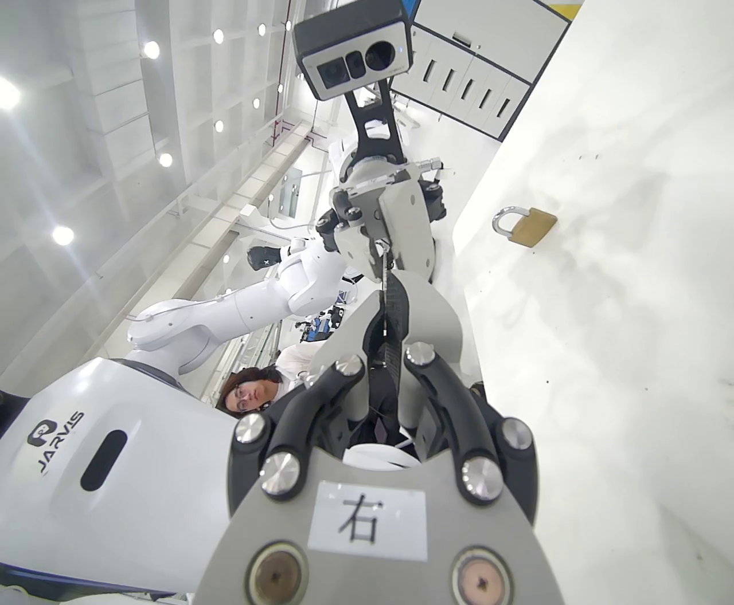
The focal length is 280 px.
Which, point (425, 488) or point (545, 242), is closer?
point (425, 488)

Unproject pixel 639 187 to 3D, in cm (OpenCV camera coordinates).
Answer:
(21.6, -8.0, 20.5)

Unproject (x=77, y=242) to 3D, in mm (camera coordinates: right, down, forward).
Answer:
(-3349, -534, 2940)

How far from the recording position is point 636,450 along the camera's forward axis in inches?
6.11

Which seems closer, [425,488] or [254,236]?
[425,488]

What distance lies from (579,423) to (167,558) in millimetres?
452

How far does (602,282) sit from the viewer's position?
217 millimetres

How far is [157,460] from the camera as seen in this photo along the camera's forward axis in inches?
12.83

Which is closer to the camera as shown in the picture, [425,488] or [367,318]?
[425,488]

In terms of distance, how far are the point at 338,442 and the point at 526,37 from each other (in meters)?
2.166

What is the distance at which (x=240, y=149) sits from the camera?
4.979 metres

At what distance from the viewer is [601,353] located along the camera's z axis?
0.656 feet

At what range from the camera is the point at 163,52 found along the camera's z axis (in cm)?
301.5

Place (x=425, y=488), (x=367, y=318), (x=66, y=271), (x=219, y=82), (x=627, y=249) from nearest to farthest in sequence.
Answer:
(x=425, y=488), (x=367, y=318), (x=627, y=249), (x=66, y=271), (x=219, y=82)

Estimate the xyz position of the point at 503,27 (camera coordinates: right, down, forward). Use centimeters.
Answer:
(74.3, -142.7, 140.3)

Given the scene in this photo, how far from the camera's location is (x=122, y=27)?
2496 mm

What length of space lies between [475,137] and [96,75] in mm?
3848

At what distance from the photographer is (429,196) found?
177 mm

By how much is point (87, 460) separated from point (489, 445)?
17.57 inches

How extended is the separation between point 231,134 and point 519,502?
5894 mm

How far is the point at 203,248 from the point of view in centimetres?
435.4

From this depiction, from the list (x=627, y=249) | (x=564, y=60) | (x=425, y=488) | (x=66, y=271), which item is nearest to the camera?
(x=425, y=488)

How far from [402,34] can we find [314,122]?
625.4 centimetres
